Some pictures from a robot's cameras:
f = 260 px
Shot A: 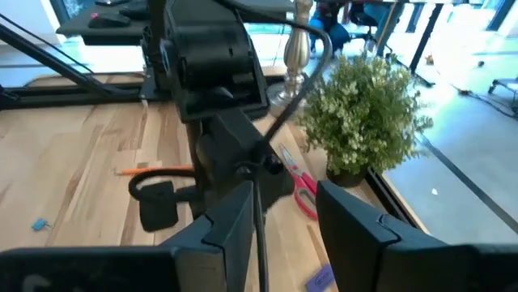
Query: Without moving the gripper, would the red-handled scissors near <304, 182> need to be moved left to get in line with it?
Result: yes
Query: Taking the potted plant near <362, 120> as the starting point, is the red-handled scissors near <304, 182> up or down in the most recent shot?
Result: down
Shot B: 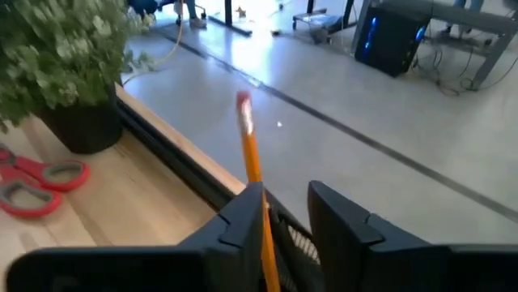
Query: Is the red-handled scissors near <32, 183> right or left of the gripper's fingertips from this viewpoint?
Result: left
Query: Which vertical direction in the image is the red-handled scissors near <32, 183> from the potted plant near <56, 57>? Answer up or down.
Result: down
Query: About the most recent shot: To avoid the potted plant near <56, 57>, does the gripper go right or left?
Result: right
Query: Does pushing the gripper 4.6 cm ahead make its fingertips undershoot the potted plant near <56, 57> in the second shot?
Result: yes
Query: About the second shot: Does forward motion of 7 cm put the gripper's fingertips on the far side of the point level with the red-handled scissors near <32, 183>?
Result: no
